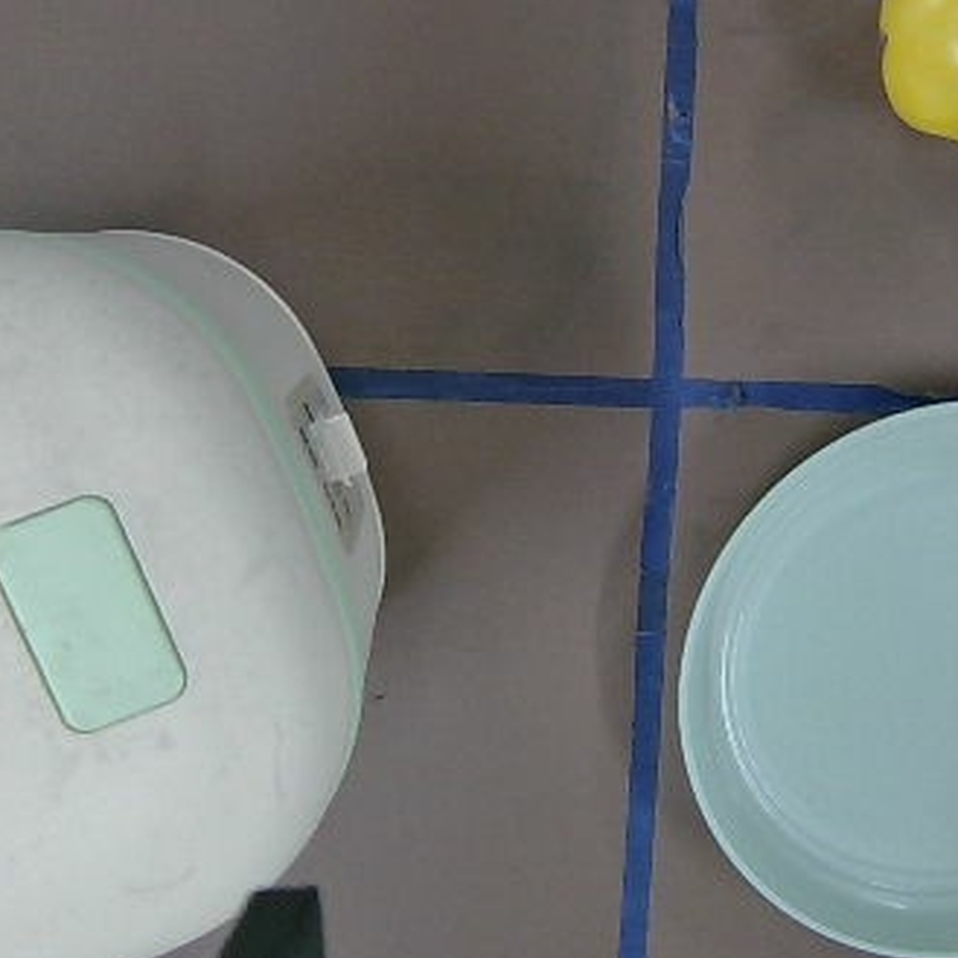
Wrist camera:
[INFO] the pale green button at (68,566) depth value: 10.4 in
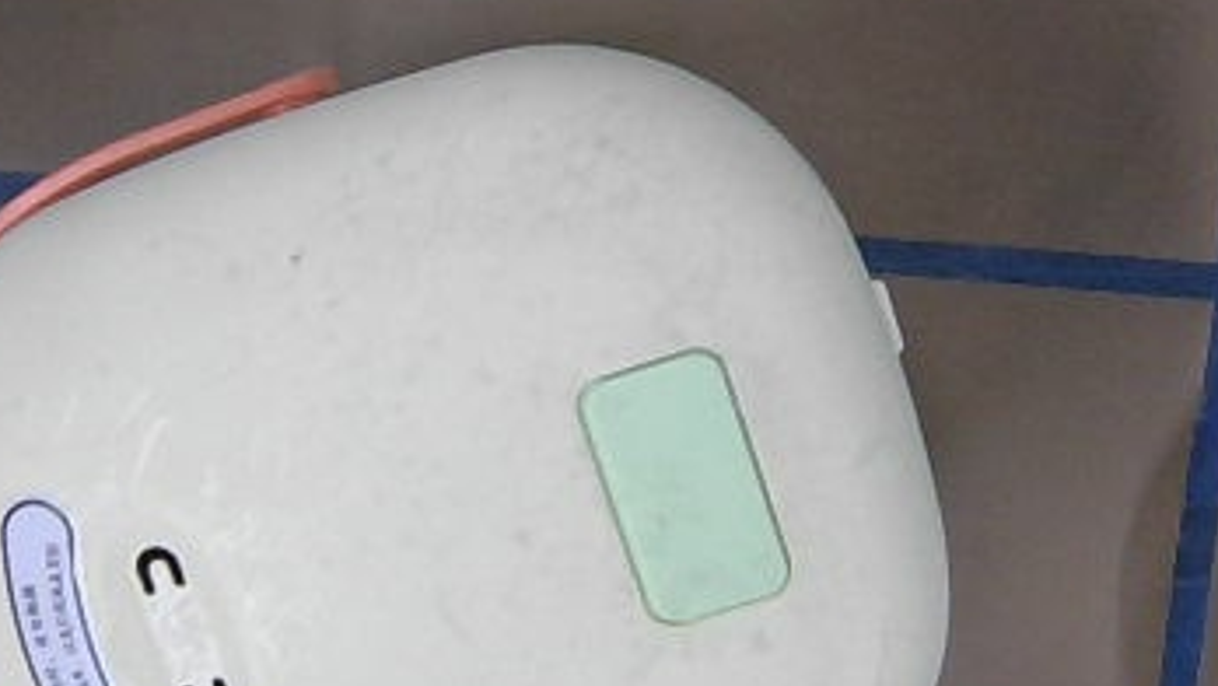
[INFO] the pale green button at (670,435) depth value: 10.7 in
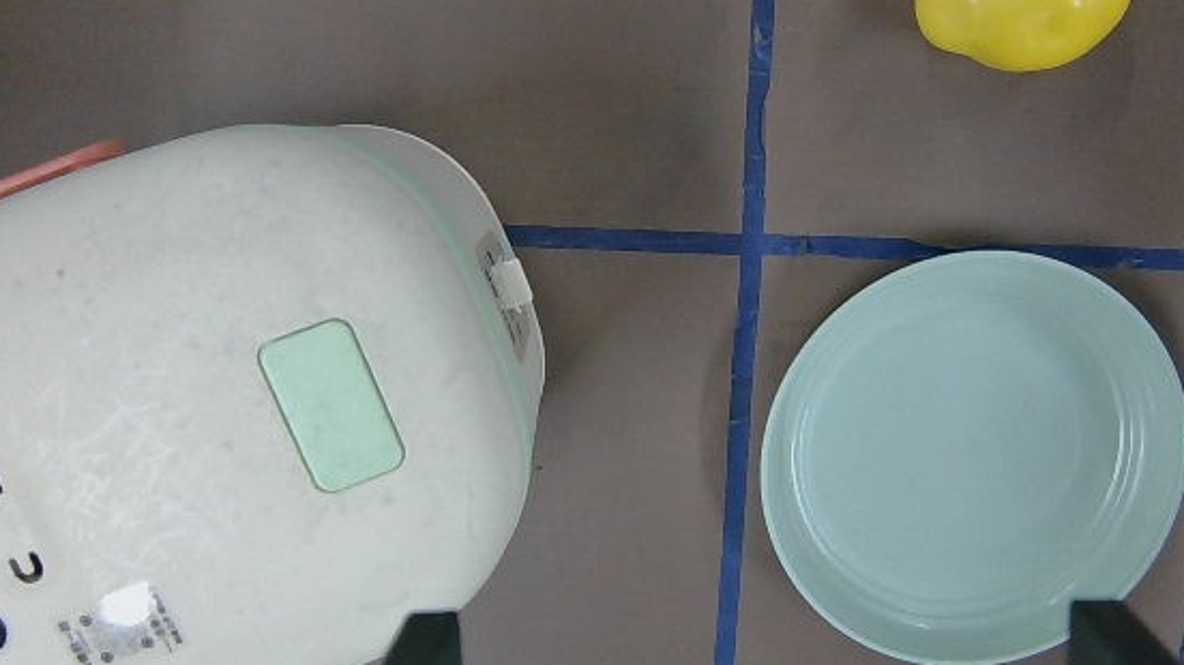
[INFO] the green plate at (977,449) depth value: 18.6 in
